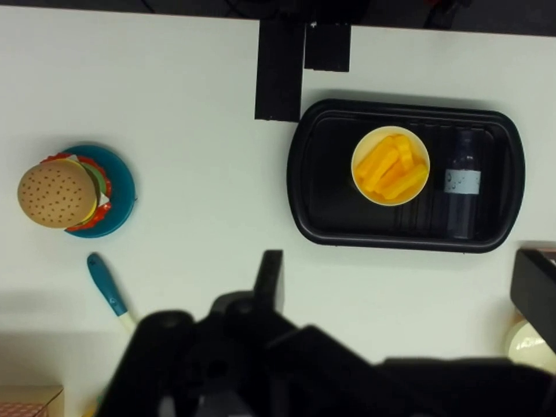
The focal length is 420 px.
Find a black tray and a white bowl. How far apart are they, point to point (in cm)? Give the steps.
Black tray: at (313, 231), depth ≈ 45.6 cm
White bowl: at (416, 145), depth ≈ 44.6 cm
Offset in the image plane ≈ 14.2 cm
Depth offset = 45.6 − 44.6 = 1.0 cm
Straight-line distance = √(offset in the image plane² + depth offset²) = √(14.2² + 1.0²) = 14.2 cm
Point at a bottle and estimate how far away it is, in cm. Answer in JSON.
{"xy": [463, 202], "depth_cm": 47.7}
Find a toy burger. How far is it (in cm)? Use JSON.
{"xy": [60, 194], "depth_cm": 40.5}
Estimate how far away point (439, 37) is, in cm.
46.8
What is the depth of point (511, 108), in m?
0.479
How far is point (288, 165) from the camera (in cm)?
44.8
